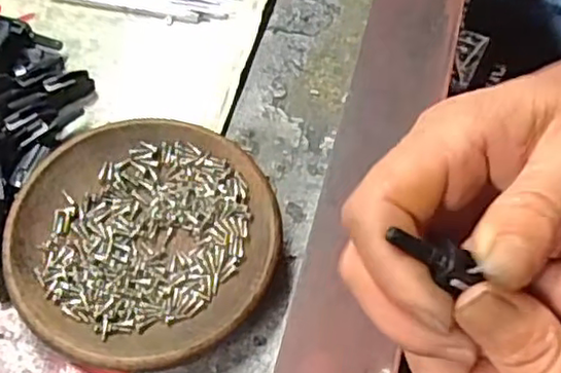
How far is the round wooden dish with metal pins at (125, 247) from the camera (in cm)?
30.3
